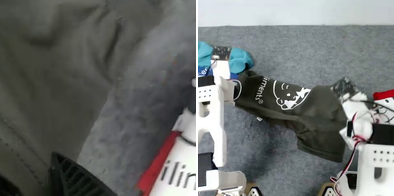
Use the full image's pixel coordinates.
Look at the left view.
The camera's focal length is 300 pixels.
Input: Check: the surface at (168, 52) nearer than 60 cm to camera? Return JSON.
Output: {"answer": true}
Input: With the surface at (38, 30) as zero, what's the depth of the surface at (163, 57)? Answer in cm. Return JSON.
Output: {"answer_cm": 4.7}
Input: Give the depth of the surface at (90, 164) relative to the camera. Answer in cm. Return JSON.
Output: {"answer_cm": 24.7}
Input: Could you check which is nearer to the camera, the surface at (84, 195) or the surface at (139, 42)? Return JSON.
Output: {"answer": "surface at (84, 195)"}
